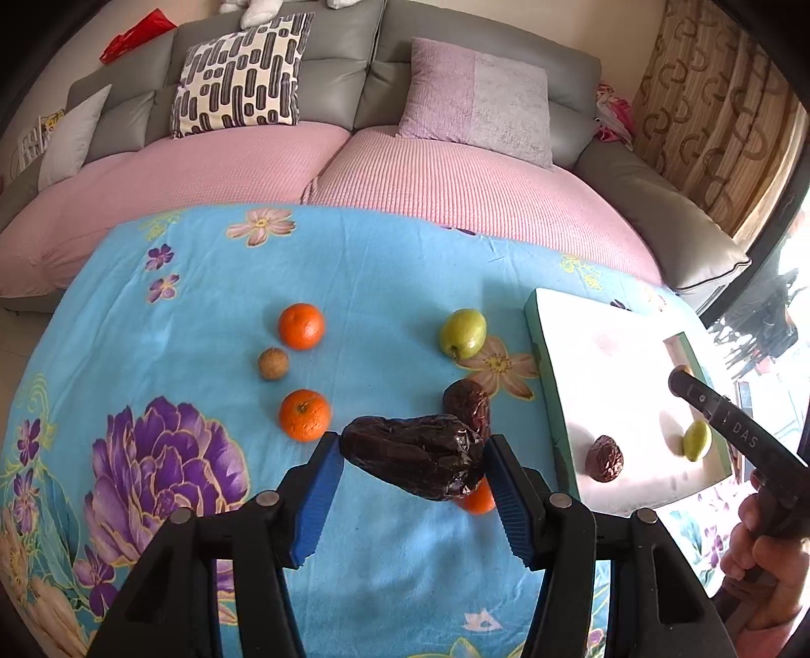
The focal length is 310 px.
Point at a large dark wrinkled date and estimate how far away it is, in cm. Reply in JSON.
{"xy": [412, 458], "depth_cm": 10.2}
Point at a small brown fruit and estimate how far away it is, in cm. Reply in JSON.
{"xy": [273, 363], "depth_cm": 21.8}
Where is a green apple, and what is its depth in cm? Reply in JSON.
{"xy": [462, 333], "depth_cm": 25.3}
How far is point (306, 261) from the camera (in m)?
0.303
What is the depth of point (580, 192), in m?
0.600
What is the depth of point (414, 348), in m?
0.269
